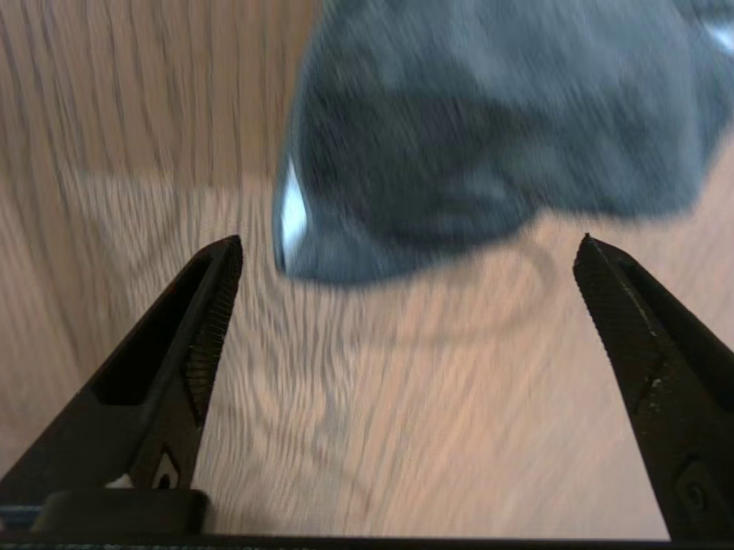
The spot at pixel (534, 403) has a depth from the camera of 29 cm.
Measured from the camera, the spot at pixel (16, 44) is 17 cm away.
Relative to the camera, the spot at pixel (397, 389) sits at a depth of 28 cm.
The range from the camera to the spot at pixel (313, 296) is 24 cm.
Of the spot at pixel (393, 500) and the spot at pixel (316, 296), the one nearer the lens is the spot at pixel (316, 296).
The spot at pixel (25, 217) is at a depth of 21 cm.
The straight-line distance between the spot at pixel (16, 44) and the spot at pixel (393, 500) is 33 cm.
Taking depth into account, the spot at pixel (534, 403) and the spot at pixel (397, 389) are 8 cm apart.
